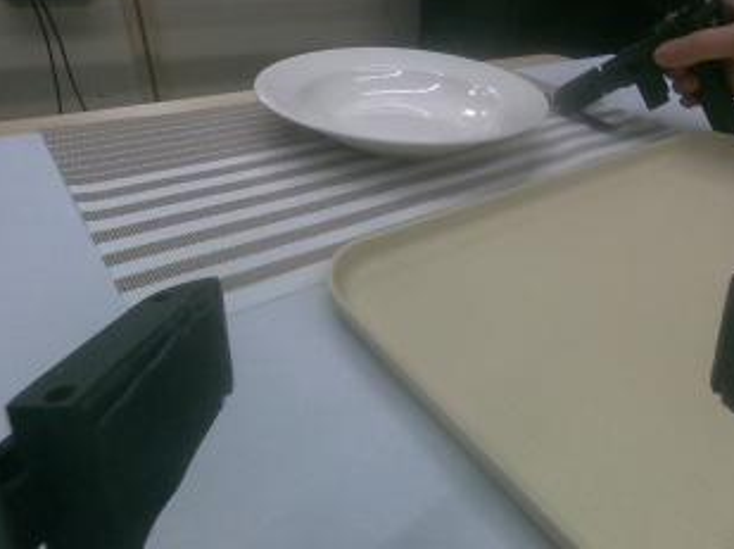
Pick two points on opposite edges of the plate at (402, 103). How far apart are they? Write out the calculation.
Physical size ≈ 19.9 cm
Opposite edges: (264, 102), (545, 102)
Size in pixels = 545 - 264 = 281 px
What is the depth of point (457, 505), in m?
0.156
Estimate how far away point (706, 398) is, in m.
0.195
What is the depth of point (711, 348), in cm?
21.9
